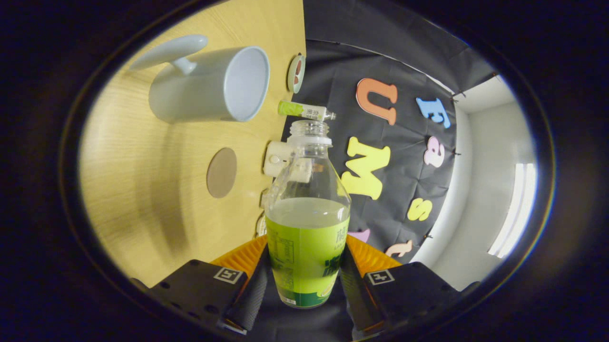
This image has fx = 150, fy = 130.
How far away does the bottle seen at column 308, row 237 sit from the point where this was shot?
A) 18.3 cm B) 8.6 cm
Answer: B) 8.6 cm
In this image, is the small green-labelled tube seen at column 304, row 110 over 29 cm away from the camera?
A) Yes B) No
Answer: A) Yes
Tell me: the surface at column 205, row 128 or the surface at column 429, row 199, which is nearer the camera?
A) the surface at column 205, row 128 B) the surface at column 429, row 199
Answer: A) the surface at column 205, row 128
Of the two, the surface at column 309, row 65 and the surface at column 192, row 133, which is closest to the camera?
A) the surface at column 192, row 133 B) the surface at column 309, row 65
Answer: A) the surface at column 192, row 133
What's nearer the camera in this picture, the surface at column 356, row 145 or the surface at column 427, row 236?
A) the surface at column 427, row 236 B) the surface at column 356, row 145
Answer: B) the surface at column 356, row 145
